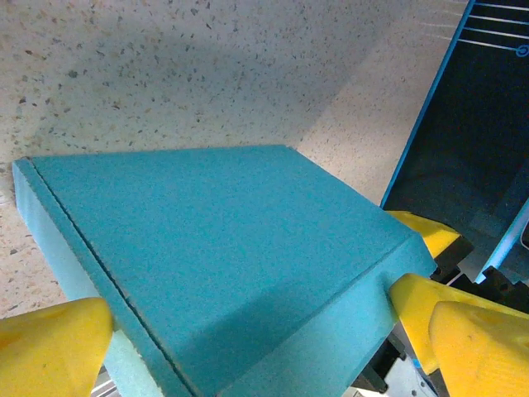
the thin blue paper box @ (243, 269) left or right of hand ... Left.
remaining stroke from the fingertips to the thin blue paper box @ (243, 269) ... 0.03 m.
